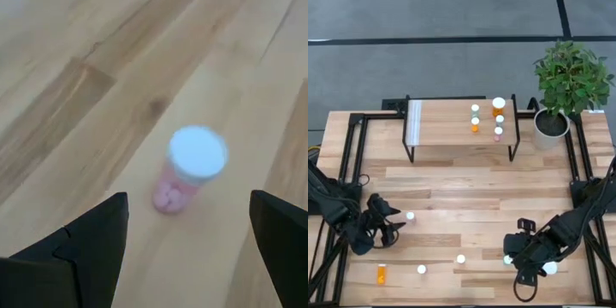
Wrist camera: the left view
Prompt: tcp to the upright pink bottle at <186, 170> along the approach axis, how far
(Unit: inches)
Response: 0.6 in

